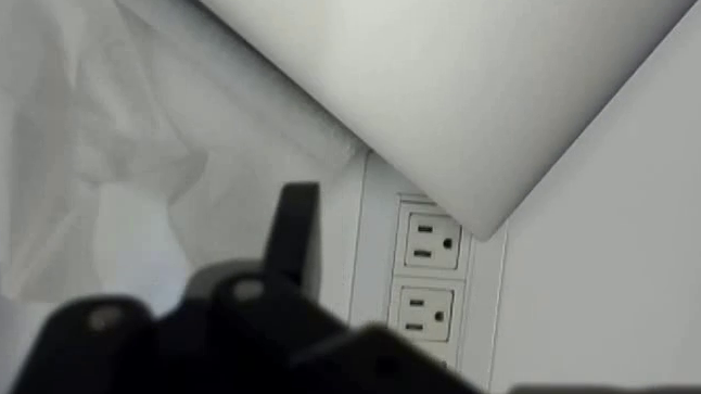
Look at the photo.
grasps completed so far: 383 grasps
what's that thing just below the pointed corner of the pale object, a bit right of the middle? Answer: it's a white panel with three-prong power outlets.
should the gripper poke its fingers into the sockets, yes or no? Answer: no
Range to the point at (366, 156) in centimetres? Answer: 38.6
distance from camera to the power outlet strip located at (431, 274) in centimetres? Answer: 39.6
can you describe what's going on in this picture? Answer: a black gripper reaches in from the bottom left over a mostly white and grey scene. there's a panel with power sockets near the middle, a crumpled whitish sheet or bag on the left, and a smooth pale object with a pointed corner coming down from the top.
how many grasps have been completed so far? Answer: 383 grasps
Depth estimate for the crumpled translucent bag located at (83, 88), please. Report lengths in centimetres. Answer: 34.5
